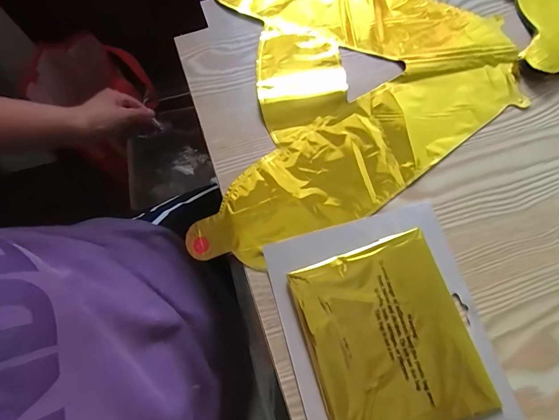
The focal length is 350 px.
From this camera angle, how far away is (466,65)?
383mm

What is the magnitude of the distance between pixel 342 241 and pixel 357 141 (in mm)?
105

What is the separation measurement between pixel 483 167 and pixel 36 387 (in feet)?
1.296

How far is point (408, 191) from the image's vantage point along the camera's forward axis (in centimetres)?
34.2

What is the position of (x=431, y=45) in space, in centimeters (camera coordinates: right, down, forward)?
(17.0, -18.6, 38.7)

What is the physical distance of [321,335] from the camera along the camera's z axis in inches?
11.88

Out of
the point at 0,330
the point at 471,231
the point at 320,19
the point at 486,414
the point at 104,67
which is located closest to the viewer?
the point at 0,330

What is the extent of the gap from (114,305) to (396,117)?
0.323 meters

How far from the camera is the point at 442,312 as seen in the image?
308mm

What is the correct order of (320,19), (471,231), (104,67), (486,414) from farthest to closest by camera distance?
(104,67) > (320,19) > (471,231) > (486,414)

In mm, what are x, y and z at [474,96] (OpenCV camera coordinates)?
(209, -122, 374)

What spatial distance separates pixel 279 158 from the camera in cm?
34.6

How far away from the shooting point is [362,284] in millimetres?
310

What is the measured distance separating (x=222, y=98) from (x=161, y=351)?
257 mm

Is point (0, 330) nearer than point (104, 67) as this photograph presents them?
Yes

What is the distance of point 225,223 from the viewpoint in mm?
332

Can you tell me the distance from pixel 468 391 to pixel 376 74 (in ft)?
1.004

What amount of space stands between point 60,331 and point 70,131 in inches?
12.54

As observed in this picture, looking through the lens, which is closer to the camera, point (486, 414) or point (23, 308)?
point (23, 308)

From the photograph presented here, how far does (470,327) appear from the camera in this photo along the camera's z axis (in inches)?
12.23

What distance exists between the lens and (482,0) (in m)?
0.412

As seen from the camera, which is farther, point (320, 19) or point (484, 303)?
point (320, 19)

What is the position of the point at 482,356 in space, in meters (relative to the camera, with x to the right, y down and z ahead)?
(0.167, 0.119, 0.305)
